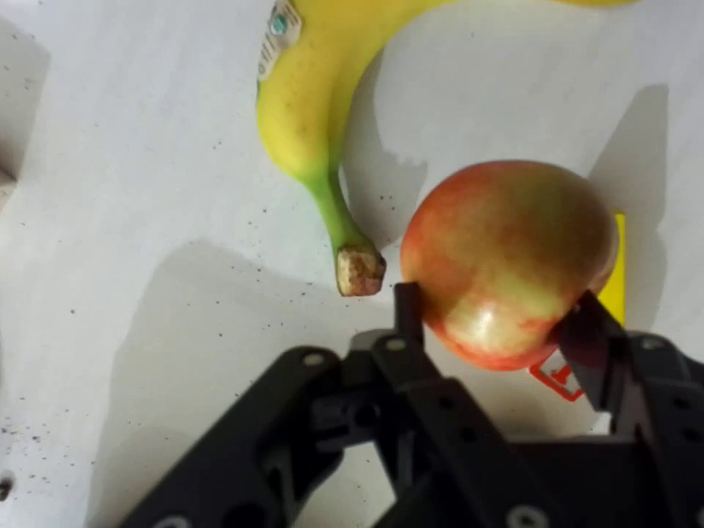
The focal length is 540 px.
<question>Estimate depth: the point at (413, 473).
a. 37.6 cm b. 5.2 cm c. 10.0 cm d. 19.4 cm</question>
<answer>c. 10.0 cm</answer>
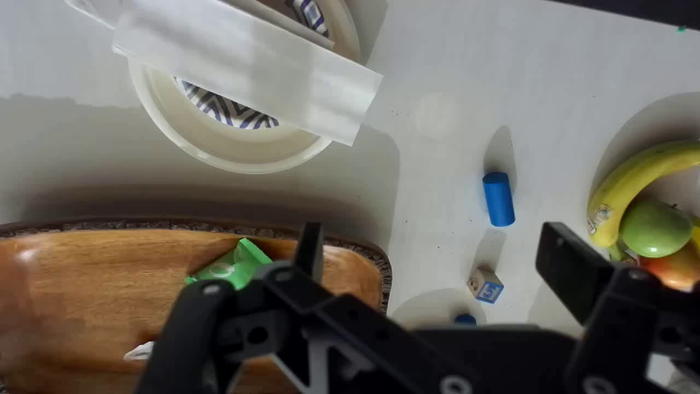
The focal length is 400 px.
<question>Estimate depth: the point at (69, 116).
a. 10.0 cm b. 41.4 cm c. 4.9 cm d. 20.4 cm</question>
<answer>b. 41.4 cm</answer>
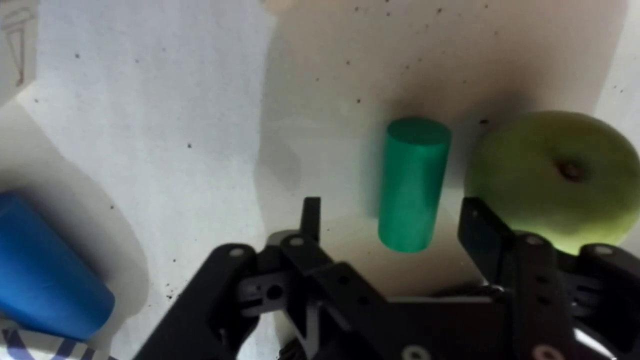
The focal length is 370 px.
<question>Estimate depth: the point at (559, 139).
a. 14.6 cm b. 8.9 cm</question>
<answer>a. 14.6 cm</answer>
